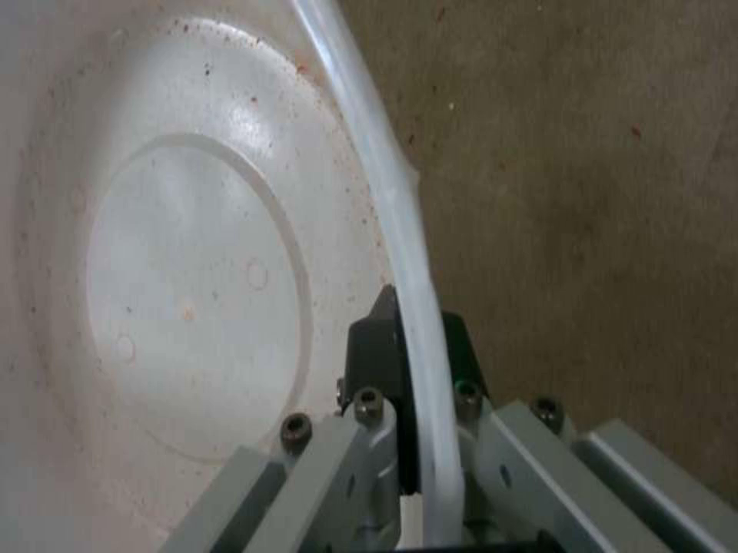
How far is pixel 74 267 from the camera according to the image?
19.8 cm

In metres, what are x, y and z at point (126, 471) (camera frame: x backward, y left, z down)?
(-0.204, 0.134, 0.081)

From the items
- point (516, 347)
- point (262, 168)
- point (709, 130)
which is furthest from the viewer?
point (516, 347)

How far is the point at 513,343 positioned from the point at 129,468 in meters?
0.639

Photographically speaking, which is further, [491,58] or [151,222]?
[491,58]

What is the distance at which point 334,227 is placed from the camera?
17.2 centimetres

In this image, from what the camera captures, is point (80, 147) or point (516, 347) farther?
point (516, 347)

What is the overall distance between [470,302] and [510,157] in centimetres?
21.3

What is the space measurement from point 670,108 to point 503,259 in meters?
0.289

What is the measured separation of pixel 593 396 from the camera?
66.1 centimetres

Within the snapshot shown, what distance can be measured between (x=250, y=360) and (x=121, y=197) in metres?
0.092

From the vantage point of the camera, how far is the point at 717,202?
1.797 feet

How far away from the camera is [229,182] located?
0.180 m

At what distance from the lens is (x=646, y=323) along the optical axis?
60.9 cm

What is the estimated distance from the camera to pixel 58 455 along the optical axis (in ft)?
0.656

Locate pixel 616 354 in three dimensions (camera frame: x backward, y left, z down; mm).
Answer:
(-634, -420, 101)

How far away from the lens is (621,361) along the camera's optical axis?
633 mm

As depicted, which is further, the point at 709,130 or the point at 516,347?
the point at 516,347

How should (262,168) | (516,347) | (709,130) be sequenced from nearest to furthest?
(262,168) → (709,130) → (516,347)

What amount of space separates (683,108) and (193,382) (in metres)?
0.687

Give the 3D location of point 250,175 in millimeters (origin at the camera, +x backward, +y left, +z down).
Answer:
(-177, 57, -36)

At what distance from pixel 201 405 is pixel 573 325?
636 mm

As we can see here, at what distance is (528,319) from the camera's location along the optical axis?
0.678 m
